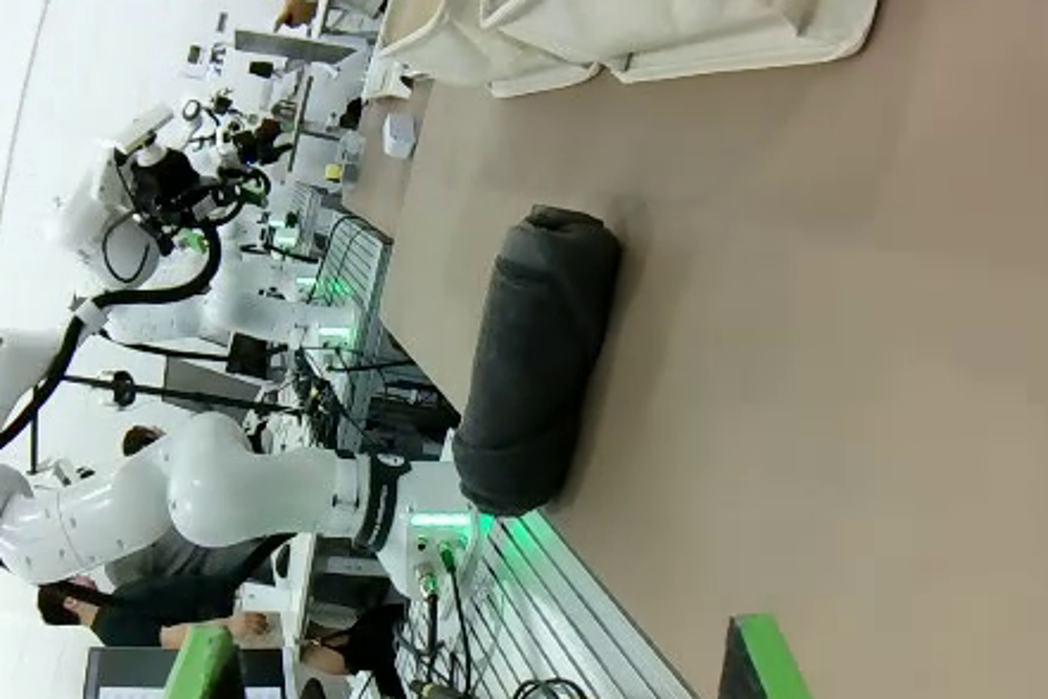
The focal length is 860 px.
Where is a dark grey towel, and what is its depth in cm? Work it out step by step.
Pixel: (559, 260)
Edges: (496, 514), (571, 212)
Apparent size = √((571 − 496)² + (514 − 212)²) = 311 px
Actual size ≈ 20.7 cm
Distance = focal length × actual size / apparent size = 860 × 20.7 / 311 = 57.2 cm
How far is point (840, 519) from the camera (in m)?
0.348
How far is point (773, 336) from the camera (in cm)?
40.9
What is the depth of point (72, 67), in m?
4.272
